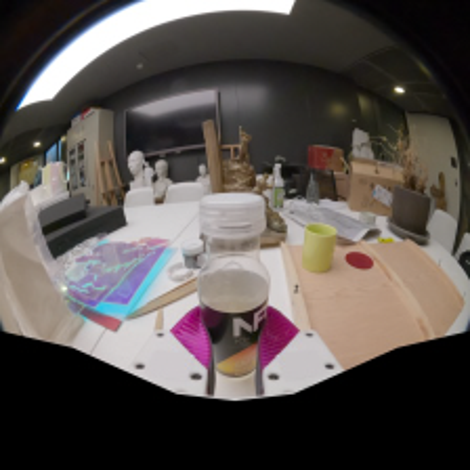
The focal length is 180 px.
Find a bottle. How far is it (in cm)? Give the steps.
Position in the image: (231, 282)
Opposite edges: (198, 285), (267, 285)
Apparent size = 267 - 198 = 69 px
True size ≈ 4.0 cm
Distance = focal length · true size / apparent size = 180 · 4.0 / 69 = 10.4 cm
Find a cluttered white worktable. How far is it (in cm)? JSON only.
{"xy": [175, 223], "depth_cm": 78.7}
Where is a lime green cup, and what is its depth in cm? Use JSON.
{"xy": [319, 238], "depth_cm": 35.9}
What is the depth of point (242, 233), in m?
0.09
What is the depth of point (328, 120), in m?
2.05
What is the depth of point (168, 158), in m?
2.36
